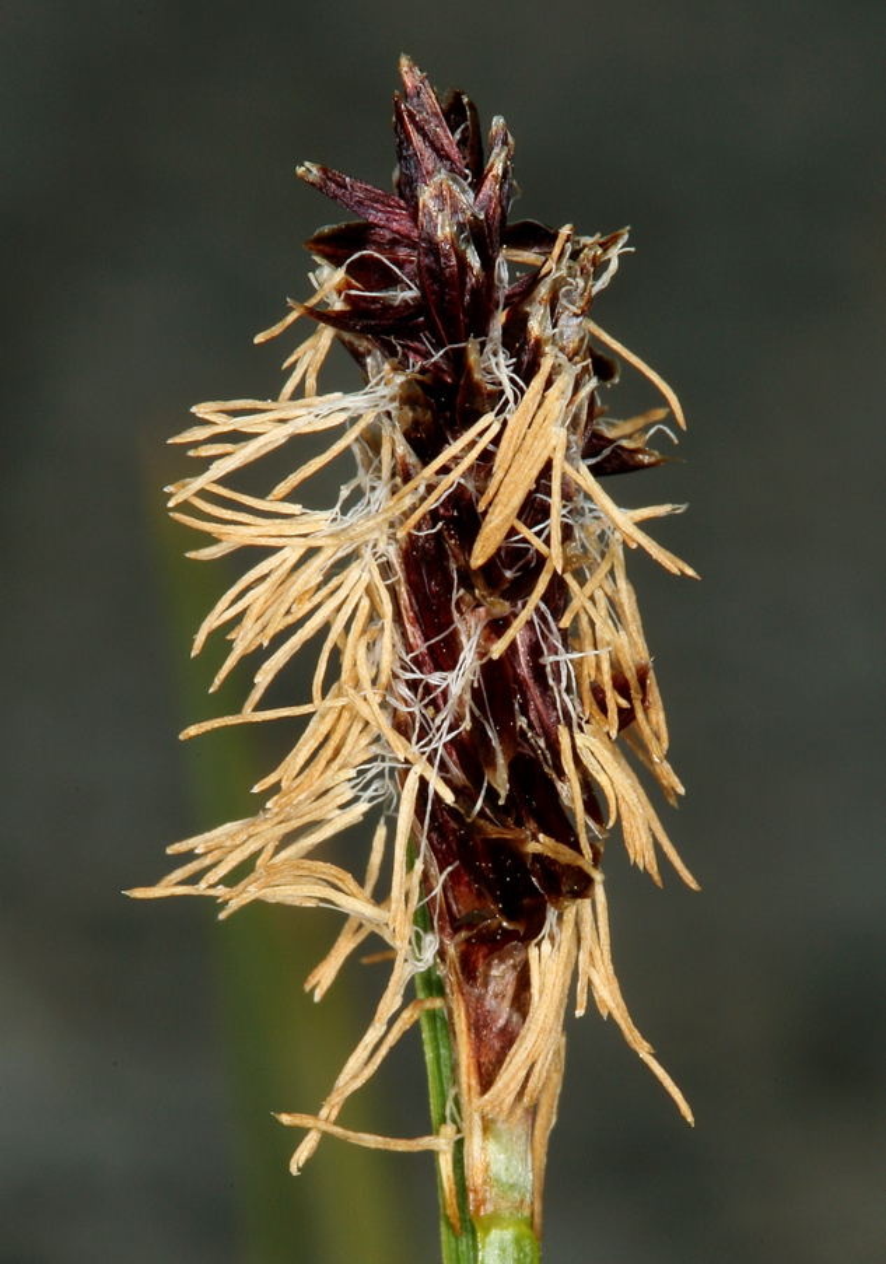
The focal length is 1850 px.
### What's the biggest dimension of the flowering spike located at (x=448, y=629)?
At full length, the flowering spike located at (x=448, y=629) measures close to 0.7 in.

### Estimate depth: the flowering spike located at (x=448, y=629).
The range from the camera to the flowering spike located at (x=448, y=629) is 1.1 in.

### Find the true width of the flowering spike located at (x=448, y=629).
The width across the flowering spike located at (x=448, y=629) works out to 0.3 in.

